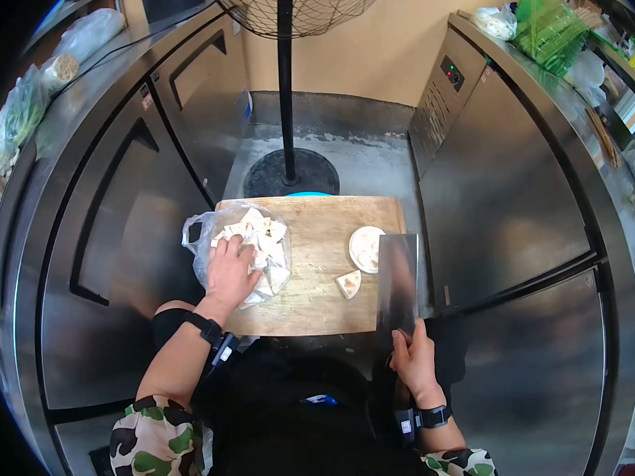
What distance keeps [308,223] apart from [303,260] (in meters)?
0.10

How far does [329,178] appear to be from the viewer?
3.540 ft

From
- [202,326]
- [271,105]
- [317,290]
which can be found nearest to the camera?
[202,326]

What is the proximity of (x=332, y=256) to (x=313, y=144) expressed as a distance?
2.618 ft

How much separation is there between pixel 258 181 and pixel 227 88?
1.428ft

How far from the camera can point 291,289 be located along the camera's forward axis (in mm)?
526

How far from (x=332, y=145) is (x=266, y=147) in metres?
0.34

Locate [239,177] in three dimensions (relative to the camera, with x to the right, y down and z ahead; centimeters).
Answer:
(-36.0, -27.8, 106.1)

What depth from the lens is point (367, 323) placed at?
504 mm

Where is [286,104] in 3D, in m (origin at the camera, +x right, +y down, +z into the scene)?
(-0.101, -0.404, 0.659)

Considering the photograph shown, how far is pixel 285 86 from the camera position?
1.954ft

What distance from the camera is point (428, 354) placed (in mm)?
319

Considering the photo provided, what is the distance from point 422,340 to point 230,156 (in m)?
0.87

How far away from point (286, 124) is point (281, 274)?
0.50 metres

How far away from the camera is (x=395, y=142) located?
1.24m

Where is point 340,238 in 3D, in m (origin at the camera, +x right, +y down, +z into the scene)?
(0.056, 0.001, 0.579)

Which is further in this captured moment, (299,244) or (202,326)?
(299,244)

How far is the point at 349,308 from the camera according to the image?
1.692 ft

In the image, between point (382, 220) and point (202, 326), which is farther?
point (382, 220)

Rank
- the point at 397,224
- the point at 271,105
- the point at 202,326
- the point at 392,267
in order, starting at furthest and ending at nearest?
1. the point at 271,105
2. the point at 397,224
3. the point at 392,267
4. the point at 202,326

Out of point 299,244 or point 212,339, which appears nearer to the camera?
point 212,339

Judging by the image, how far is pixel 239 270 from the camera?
1.336 feet

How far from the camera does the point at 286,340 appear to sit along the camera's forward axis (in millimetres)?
824
